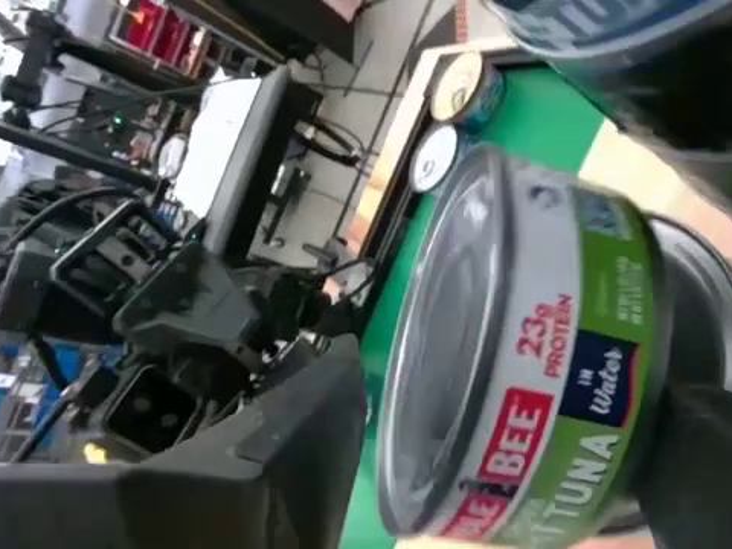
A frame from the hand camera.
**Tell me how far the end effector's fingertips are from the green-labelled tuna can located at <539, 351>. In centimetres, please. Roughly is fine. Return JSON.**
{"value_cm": 3}

